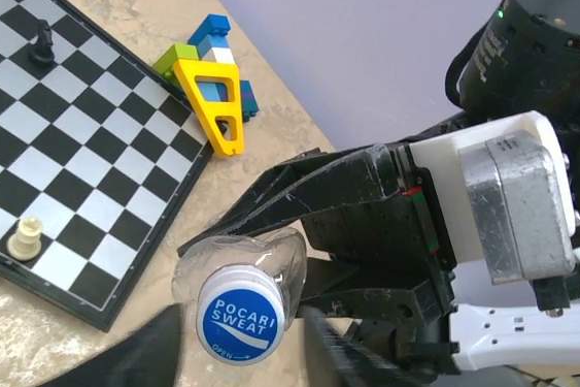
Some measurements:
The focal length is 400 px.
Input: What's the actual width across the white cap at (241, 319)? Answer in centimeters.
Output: 2.9 centimeters
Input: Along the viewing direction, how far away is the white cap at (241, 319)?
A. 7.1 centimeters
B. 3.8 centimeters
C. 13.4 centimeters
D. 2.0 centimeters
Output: C.
